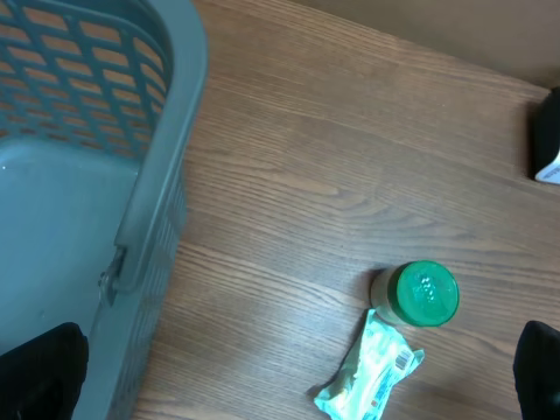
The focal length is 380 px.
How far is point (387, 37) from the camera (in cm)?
54.7
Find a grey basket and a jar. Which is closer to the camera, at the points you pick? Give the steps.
Grey basket: pixel (60, 82), depth ≈ 30.7 cm
Jar: pixel (415, 287), depth ≈ 37.3 cm
Comparison: 30.7 < 37.3
Closer: grey basket
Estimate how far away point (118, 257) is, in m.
0.168
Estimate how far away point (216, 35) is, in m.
0.518
